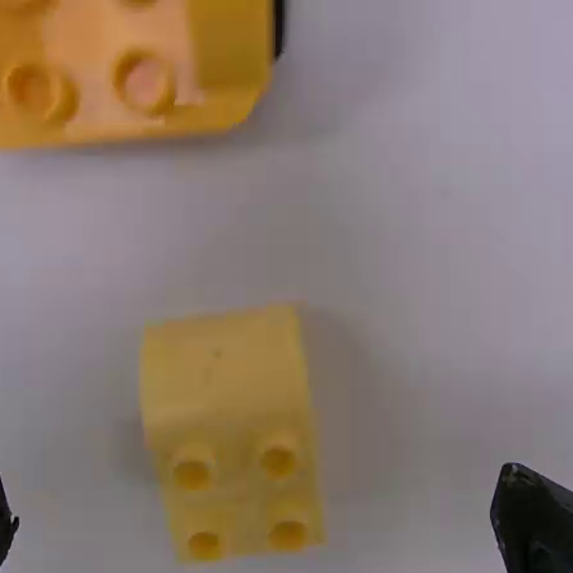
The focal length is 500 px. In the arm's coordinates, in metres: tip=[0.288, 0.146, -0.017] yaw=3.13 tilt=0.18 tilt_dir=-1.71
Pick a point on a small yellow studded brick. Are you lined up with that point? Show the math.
Small yellow studded brick: at (231, 429)
Where the gripper would land: (251, 495)
Offset right in the image ≈ -0.004 m
Offset up in the image ≈ 0.015 m
Image right, in the arm's axes = (cos(yaw), sin(yaw)) = (cos(3.13), sin(3.13)) = (-1.000, 0.012)
Image up, in the arm's axes = (-sin(yaw), cos(yaw)) = (-0.012, -1.000)
Move = offset right × image right + offset up × image up = -0.004 × (-1.000, 0.012) + 0.015 × (-0.012, -1.000) = (0.004, -0.015) m
Goal = tip + move = (0.288, 0.146) + (0.004, -0.015) = (0.292, 0.131) m
Length of the move = √(0.004² + (-0.015)²) = 0.016 m
Lined up (within 0.02 m)? 0.016 < 0.02, so yes
